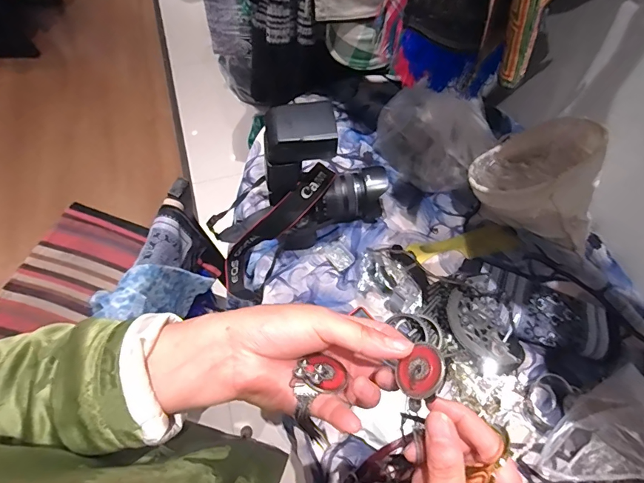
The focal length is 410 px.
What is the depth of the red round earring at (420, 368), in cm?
25.1
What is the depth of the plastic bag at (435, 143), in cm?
77.7
